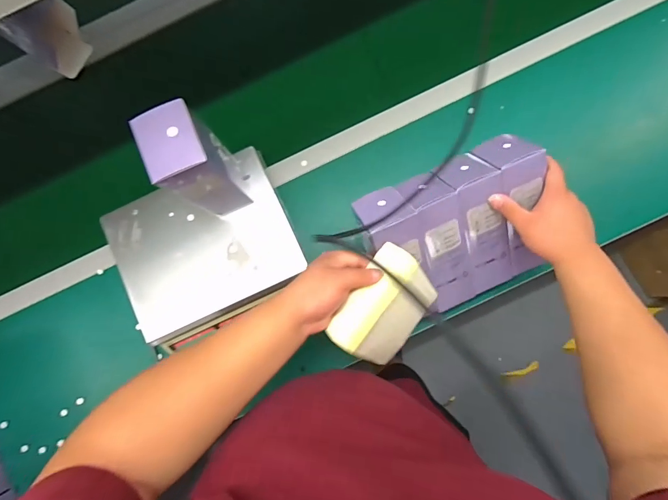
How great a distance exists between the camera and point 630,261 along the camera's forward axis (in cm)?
123.5

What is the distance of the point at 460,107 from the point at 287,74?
0.33 m

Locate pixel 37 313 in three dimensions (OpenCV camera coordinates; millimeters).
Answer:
(-554, 118, 711)

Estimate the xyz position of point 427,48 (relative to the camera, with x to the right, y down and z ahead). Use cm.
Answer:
(18.2, -39.0, 73.8)

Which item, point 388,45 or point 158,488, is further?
point 388,45

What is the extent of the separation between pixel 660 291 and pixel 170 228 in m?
1.43

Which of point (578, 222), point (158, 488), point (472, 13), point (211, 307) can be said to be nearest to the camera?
point (158, 488)

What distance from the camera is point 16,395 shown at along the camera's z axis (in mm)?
692

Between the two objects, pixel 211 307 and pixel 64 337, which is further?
pixel 64 337

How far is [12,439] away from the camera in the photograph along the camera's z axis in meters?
0.67

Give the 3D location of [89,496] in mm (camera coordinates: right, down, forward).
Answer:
(-190, 193, 297)

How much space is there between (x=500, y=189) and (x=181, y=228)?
47.5cm

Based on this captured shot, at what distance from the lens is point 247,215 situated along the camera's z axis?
60.2 centimetres

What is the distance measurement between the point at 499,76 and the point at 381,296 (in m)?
0.49

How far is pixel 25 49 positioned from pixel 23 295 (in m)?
0.48

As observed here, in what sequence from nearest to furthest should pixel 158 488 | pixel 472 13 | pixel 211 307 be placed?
pixel 158 488, pixel 211 307, pixel 472 13

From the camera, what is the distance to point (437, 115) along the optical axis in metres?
0.71

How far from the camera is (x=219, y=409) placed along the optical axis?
386 mm

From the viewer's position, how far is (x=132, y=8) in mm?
752

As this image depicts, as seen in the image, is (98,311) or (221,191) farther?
(98,311)

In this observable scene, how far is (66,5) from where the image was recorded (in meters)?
0.71

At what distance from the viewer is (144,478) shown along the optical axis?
1.148 feet

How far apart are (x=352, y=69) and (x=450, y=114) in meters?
0.22
